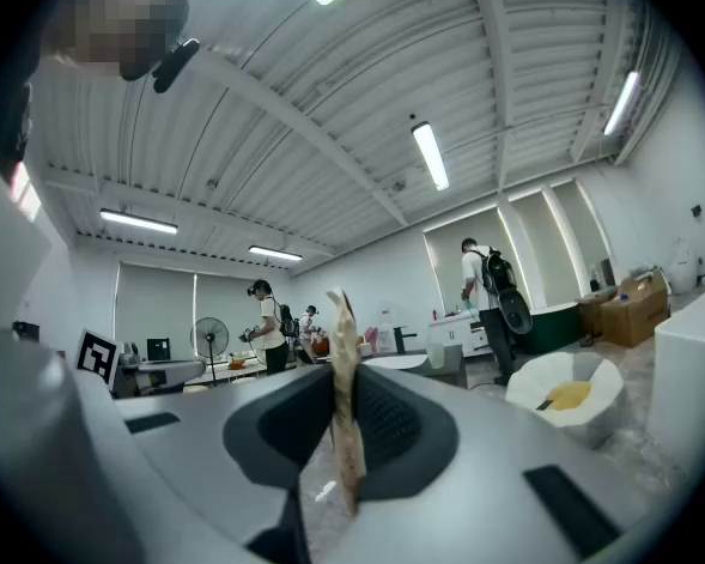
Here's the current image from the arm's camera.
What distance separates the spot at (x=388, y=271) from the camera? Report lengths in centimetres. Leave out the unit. 397.8
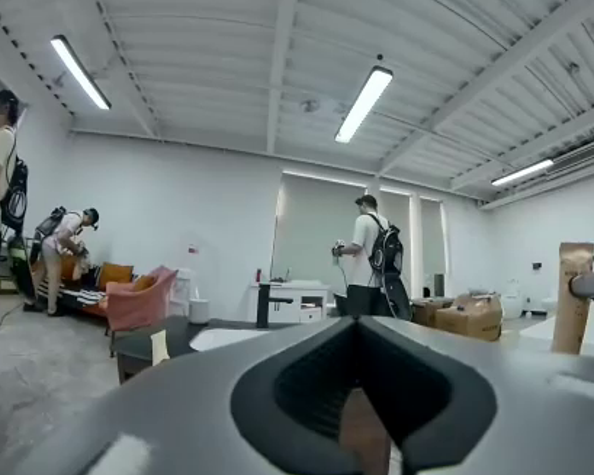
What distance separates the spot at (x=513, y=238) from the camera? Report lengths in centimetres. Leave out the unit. 348.7
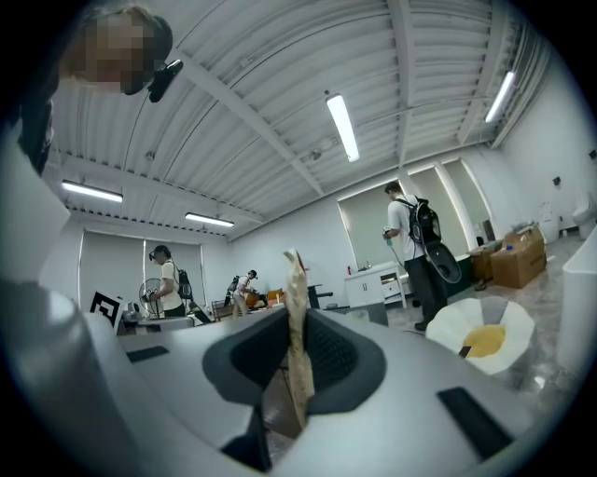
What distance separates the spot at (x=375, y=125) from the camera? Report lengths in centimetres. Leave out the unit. 182.4
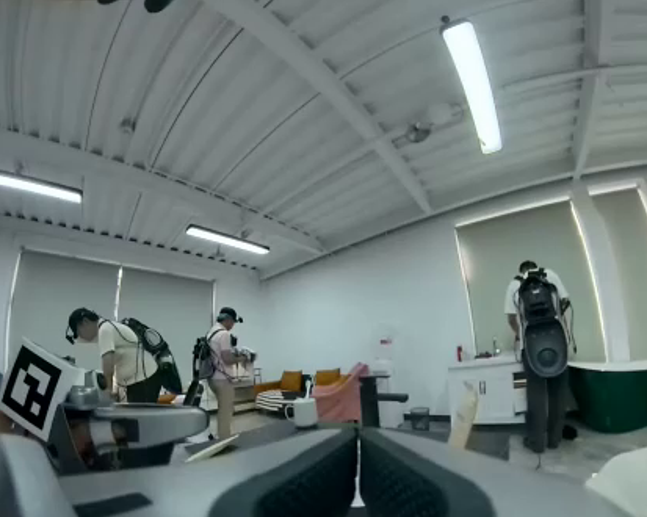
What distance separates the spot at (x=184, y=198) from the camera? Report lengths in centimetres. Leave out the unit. 268.2
